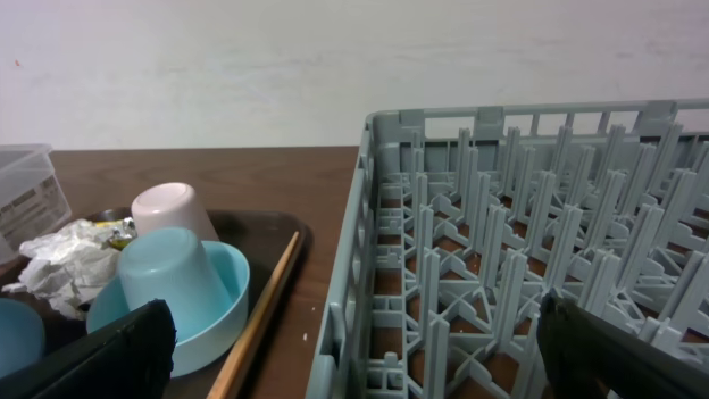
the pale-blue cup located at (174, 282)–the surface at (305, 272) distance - 14.0 cm
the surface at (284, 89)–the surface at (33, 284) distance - 40.8 cm
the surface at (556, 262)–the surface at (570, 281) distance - 5.2 cm
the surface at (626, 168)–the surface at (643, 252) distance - 16.0 cm
